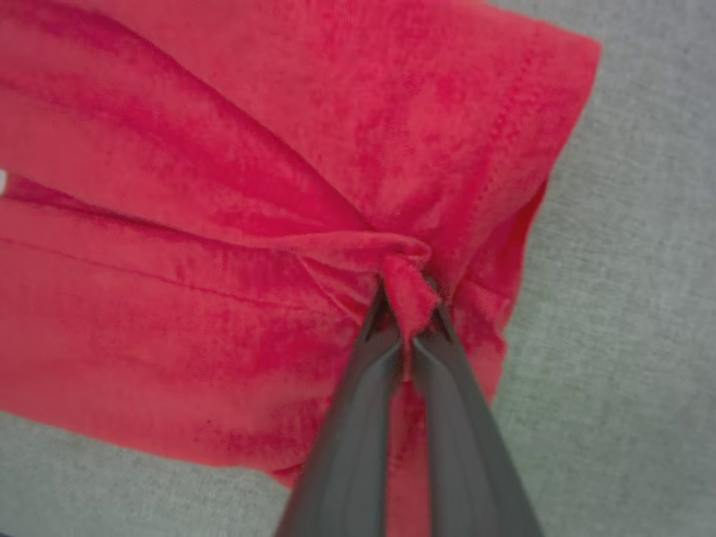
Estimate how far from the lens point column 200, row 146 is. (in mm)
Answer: About 100 millimetres.
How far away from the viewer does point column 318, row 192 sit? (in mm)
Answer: I'd estimate 98 millimetres.
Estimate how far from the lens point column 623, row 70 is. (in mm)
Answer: Close to 94 millimetres.
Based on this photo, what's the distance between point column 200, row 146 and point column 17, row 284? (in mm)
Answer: Around 63 millimetres.
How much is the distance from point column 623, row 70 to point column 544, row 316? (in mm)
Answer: approx 75 millimetres
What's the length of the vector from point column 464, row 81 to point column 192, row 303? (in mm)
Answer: Approximately 91 millimetres.
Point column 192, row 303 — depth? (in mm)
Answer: 103 millimetres from the camera.
